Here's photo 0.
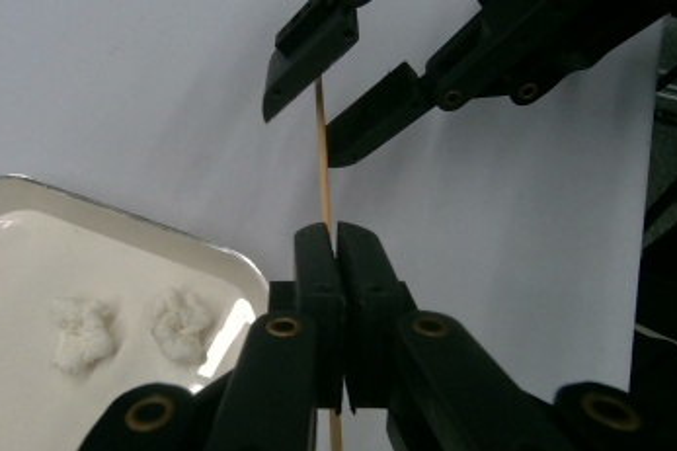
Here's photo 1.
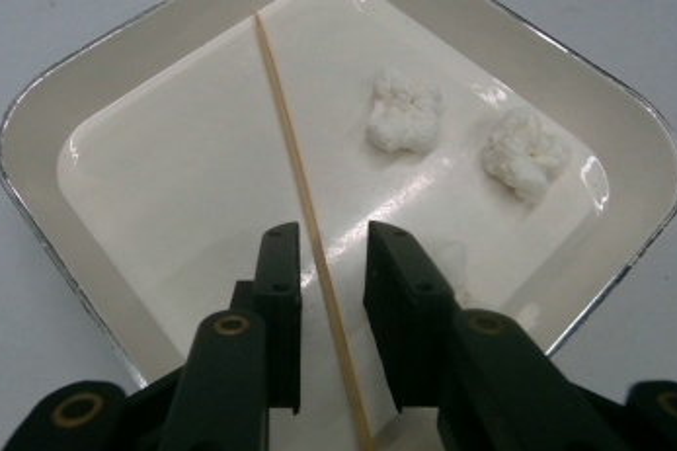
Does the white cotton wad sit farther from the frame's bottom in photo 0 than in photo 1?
no
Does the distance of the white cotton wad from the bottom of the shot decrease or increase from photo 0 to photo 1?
increase
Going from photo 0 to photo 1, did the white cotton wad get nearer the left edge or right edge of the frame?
right edge
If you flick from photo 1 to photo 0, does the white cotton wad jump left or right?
left
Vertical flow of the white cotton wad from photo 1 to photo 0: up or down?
down
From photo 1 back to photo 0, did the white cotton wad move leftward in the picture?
yes
